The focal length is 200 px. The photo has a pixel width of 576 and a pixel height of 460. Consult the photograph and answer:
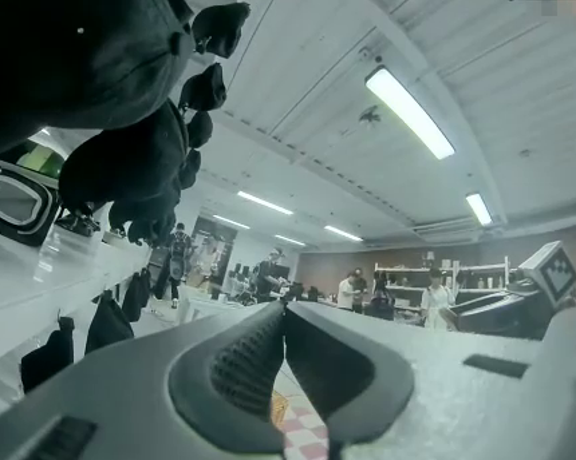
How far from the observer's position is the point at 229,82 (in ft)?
5.683

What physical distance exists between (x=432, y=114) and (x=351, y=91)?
838 mm

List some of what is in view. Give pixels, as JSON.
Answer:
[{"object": "checkered cloth", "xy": [300, 452]}]

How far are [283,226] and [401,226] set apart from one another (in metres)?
2.759

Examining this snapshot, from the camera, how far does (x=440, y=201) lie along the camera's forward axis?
3.100 metres

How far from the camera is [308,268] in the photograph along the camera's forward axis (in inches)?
232.40

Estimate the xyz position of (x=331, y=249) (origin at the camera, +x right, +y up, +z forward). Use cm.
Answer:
(125.5, -57.1, 580.3)

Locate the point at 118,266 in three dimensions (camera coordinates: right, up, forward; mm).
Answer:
(-542, -134, 535)

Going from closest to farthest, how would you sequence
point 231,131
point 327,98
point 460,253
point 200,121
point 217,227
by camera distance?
1. point 200,121
2. point 327,98
3. point 231,131
4. point 460,253
5. point 217,227

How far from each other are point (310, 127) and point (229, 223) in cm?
342.5

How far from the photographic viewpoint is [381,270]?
4.732 m

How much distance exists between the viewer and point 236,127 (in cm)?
226.1

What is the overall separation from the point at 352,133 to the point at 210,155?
2.424 metres

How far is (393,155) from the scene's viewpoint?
2360 mm

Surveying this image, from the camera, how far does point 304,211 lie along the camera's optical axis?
4928mm

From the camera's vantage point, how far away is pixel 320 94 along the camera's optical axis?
172.2 cm

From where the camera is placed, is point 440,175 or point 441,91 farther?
point 440,175

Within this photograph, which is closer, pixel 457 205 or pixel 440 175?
pixel 440 175
